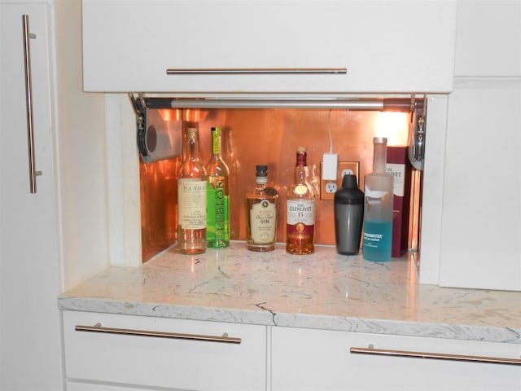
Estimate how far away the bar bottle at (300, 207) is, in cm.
172.0
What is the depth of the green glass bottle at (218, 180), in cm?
179.1
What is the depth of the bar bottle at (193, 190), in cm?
171.4
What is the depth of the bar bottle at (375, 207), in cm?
165.4
